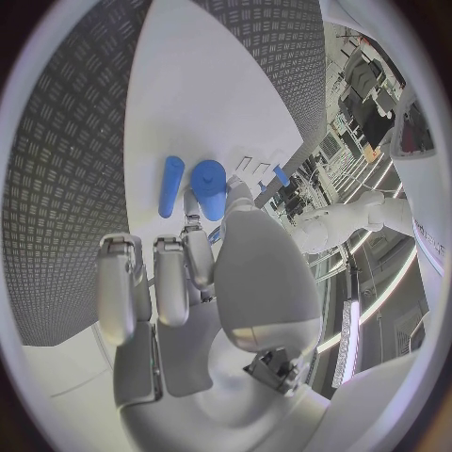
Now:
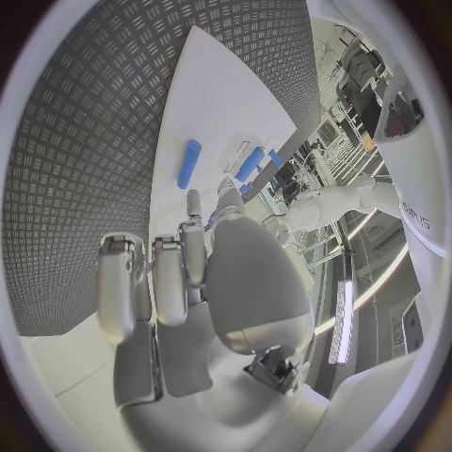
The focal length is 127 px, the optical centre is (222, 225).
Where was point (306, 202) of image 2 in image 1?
[313, 223]
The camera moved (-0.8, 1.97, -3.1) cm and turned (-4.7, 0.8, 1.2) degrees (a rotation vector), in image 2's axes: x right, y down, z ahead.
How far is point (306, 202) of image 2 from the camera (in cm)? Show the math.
In image 1: (313, 223)
Lens distortion: too large to triangulate
Depth: about 36.3 cm
